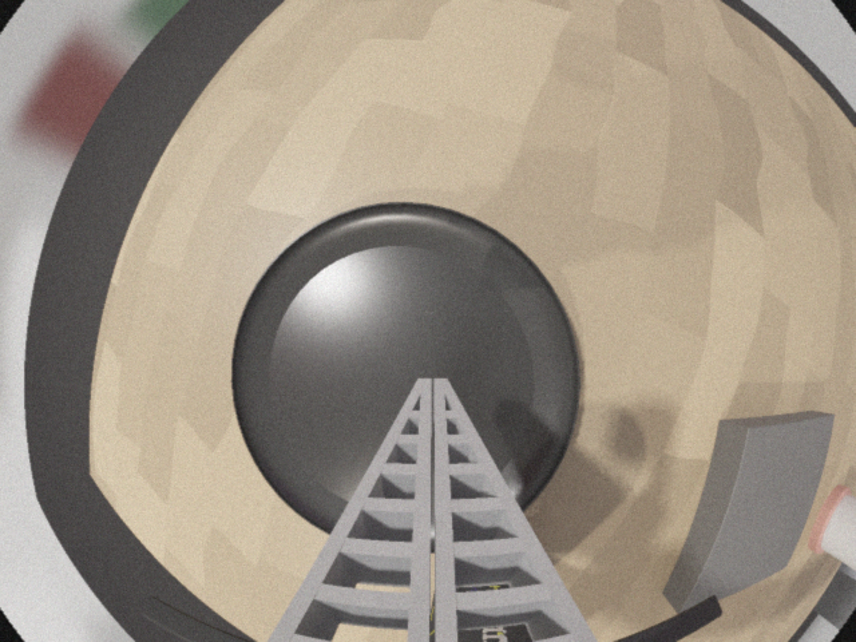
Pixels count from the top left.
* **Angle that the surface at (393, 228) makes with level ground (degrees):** 24
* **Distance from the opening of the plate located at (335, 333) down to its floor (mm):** 14
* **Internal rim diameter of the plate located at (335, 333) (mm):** 210
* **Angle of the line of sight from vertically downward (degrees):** 9
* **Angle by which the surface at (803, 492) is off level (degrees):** 0
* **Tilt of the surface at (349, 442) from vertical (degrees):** 90
